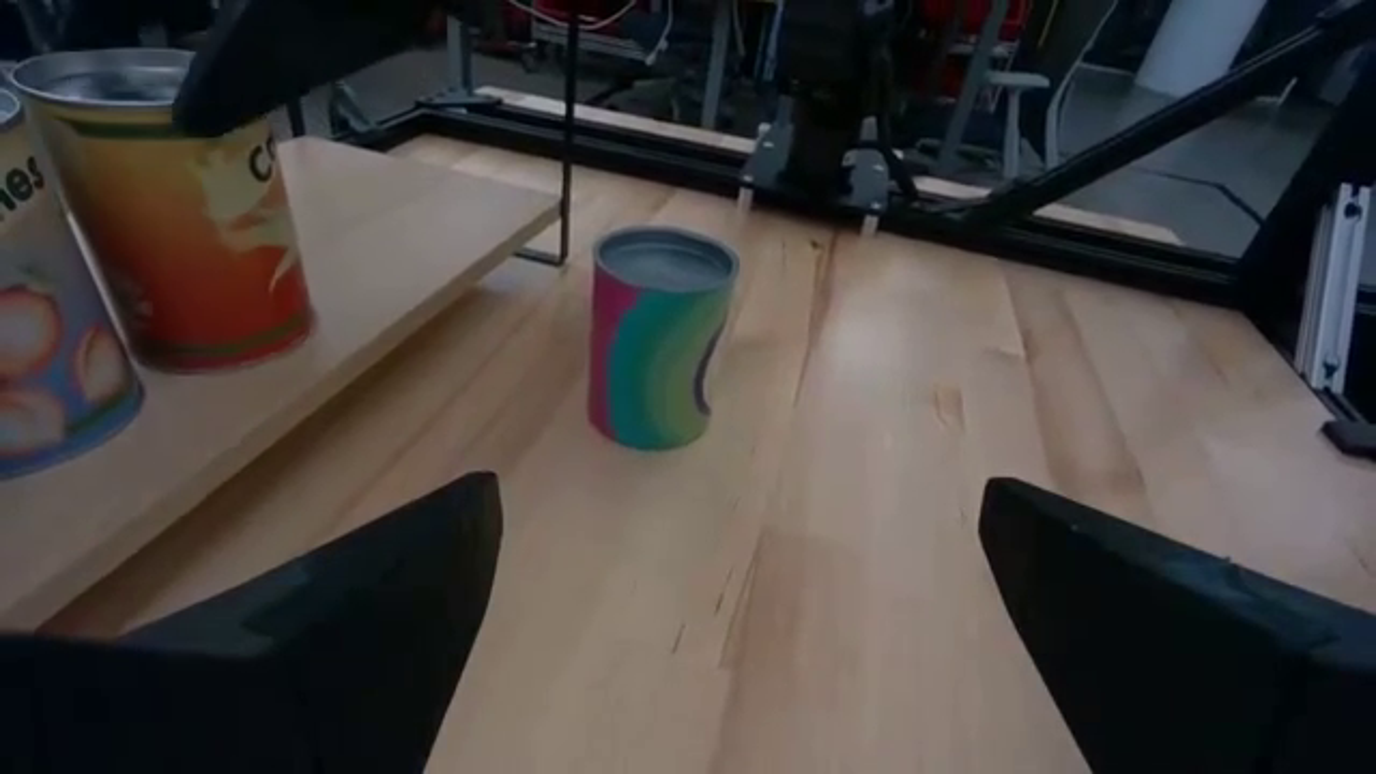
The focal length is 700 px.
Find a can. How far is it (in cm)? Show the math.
Position in the image: (175, 194)
Endpoints: (87, 236), (273, 152)
Apparent span = √((273 − 87)² + (236 − 152)²) = 204 px
Physical span ≈ 6.4 cm
Distance = focal length × physical span / apparent span = 700 × 6.4 / 204 = 22.0 cm
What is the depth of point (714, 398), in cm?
37.0
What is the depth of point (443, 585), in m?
0.085
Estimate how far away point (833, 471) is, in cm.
33.2
